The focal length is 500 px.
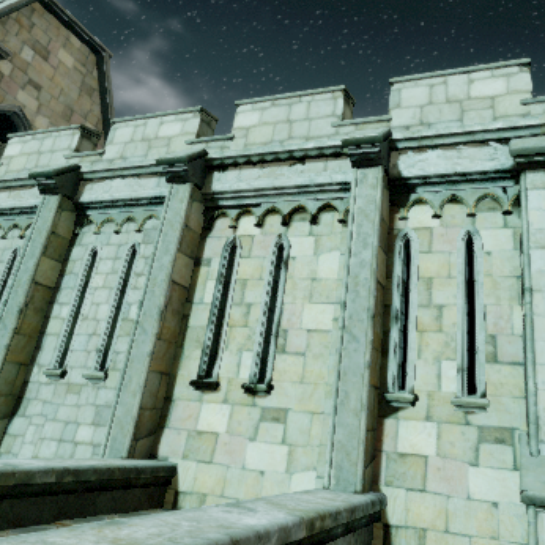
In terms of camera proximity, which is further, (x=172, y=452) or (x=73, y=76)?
(x=73, y=76)

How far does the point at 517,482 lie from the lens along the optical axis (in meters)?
6.19

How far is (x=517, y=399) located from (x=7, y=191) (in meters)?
11.5

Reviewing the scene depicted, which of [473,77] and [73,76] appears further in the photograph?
[73,76]

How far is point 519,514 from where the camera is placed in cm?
608

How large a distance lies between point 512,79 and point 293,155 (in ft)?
13.0

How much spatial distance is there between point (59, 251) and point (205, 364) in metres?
4.37

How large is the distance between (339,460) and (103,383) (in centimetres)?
474

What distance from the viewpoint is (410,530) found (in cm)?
658

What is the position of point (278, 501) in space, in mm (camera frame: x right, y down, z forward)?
(103, 2200, 5292)

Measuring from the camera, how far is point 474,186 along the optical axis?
746 centimetres

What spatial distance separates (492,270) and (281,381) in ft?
11.9

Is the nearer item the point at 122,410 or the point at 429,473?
the point at 429,473

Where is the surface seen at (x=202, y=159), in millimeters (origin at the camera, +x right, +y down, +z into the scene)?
(-1288, -2190, 9704)

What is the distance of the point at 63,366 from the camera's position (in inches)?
399

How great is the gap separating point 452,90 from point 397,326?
161 inches

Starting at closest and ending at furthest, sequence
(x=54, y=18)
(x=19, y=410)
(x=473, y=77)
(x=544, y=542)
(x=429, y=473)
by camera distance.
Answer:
1. (x=544, y=542)
2. (x=429, y=473)
3. (x=473, y=77)
4. (x=19, y=410)
5. (x=54, y=18)

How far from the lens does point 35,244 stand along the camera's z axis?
1077 cm

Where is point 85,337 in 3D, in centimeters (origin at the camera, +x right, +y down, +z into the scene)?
(-336, 113, 1014)

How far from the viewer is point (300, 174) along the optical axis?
8.85m

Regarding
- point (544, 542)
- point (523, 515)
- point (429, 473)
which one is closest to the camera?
point (544, 542)

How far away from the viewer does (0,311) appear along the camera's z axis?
34.4 feet

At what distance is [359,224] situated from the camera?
25.0 feet
